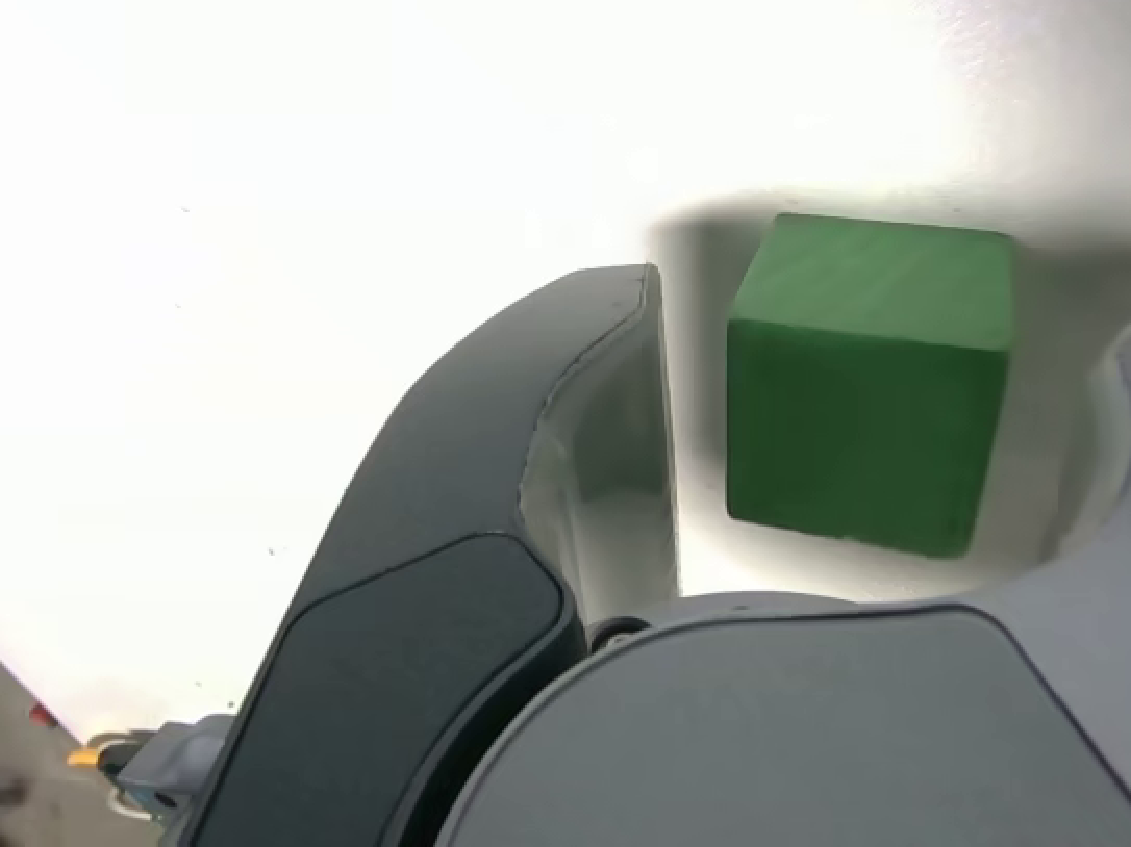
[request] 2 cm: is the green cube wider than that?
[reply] Yes.
